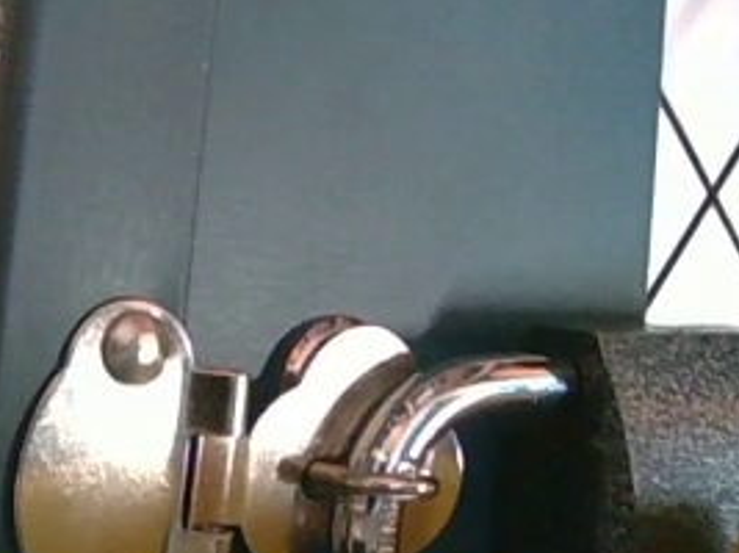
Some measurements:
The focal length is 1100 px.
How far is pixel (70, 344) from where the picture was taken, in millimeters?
69 mm

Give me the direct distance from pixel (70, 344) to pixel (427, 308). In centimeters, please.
3.1 cm

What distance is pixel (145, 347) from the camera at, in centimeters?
7.3 cm

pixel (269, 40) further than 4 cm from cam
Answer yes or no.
yes

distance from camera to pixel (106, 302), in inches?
2.8 in

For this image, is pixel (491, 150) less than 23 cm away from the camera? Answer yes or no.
yes

